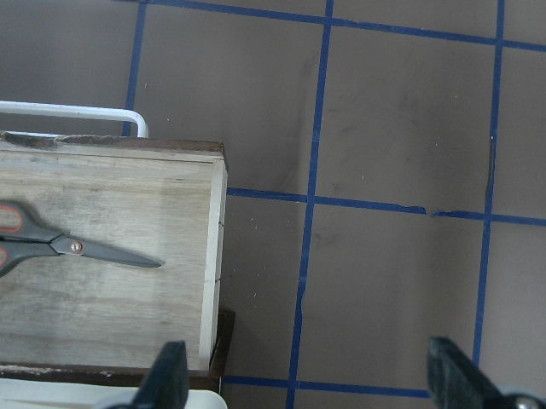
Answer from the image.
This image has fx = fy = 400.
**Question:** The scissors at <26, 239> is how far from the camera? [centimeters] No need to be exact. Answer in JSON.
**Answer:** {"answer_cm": 37}

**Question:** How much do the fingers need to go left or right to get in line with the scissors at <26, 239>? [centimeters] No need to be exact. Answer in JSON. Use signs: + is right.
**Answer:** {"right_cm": -25}

